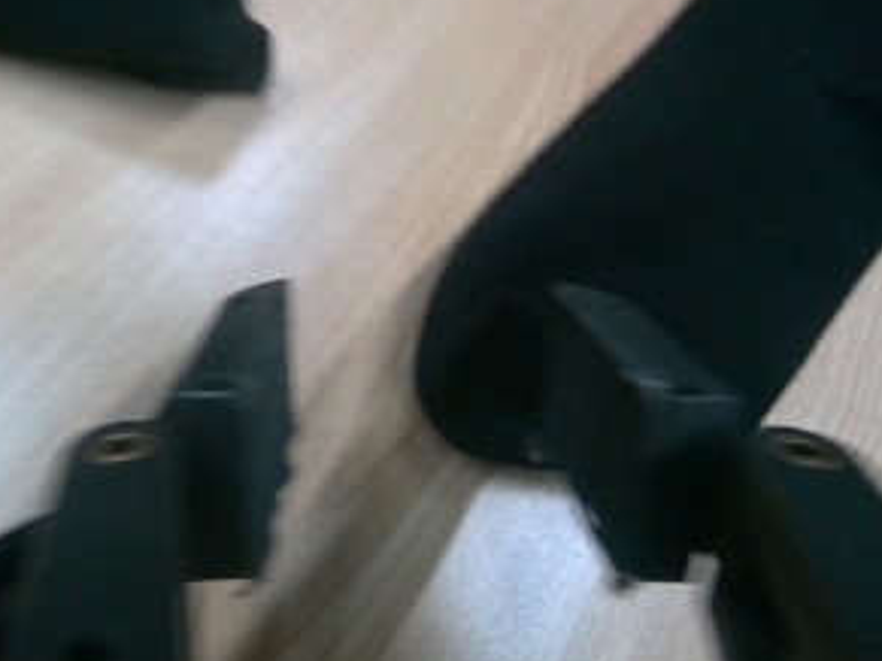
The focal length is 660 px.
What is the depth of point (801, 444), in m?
0.068
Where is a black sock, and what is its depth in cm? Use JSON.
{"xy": [716, 201], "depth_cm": 15.4}
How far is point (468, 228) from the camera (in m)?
0.140
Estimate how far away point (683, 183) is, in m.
0.154
